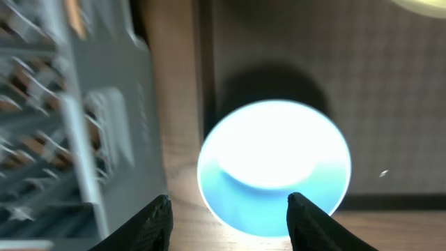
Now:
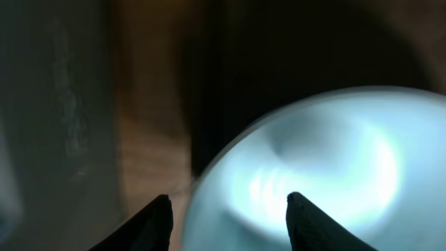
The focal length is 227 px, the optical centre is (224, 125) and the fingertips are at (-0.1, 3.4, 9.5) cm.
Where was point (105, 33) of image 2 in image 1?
[153, 81]
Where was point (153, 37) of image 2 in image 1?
[178, 82]
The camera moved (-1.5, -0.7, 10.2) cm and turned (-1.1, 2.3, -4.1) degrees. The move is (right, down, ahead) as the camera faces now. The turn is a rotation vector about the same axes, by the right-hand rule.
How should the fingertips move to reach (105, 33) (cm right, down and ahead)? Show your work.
Same point in image 1: (153, 81)
Lens distortion: small
Corrected for the turn = (153, 81) rotated by (1.1, -2.3, 4.1) degrees = (146, 70)
Disparity in x = 146 − 105 = 41 px
Pixels from centre = 146 − 224 = -78 px
Depth = (focal length × move right − pixels from centre × move ahead) ÷ disparity = (227 × (-1.5) − (-78) × 10.2) ÷ 41 = (-340.5 − (-795.6)) ÷ 41 = 455.1 ÷ 41 = 11.1 cm
Right of the camera = (x − centre x) × depth ÷ focal length = (105 − 224) × 11.1 ÷ 227 = -5.8 cm
Down from the camera = (y − centre y) × depth ÷ focal length = (33 − 125) × 11.1 ÷ 227 = -4.5 cm
From the fingertips = (right, down, depth) − fingertips = (-5.8, -4.5, 11.1) − (-0.1, 3.4, 9.5) = (-5.7, -7.9, 1.6) cm
Between the fingers? no
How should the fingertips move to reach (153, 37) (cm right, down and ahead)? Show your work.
Same point in image 1: (178, 82)
Lens distortion: small
Corrected for the turn = (178, 82) rotated by (1.1, -2.3, 4.1) degrees = (172, 74)
Disparity in y = 74 − 37 = 37 px
Pixels from centre = 74 − 125 = -51 px
Depth = (focal length × move down − pixels from centre × move ahead) ÷ disparity = (227 × (-0.7) − (-51) × 10.2) ÷ 37 = (-158.9 − (-520.2)) ÷ 37 = 361.3 ÷ 37 = 9.8 cm
Right of the camera = (x − centre x) × depth ÷ focal length = (153 − 224) × 9.8 ÷ 227 = -3.1 cm
Down from the camera = (y − centre y) × depth ÷ focal length = (37 − 125) × 9.8 ÷ 227 = -3.8 cm
From the fingertips = (right, down, depth) − fingertips = (-3.1, -3.8, 9.8) − (-0.1, 3.4, 9.5) = (-3.0, -7.2, 0.3) cm
Between the fingers? no
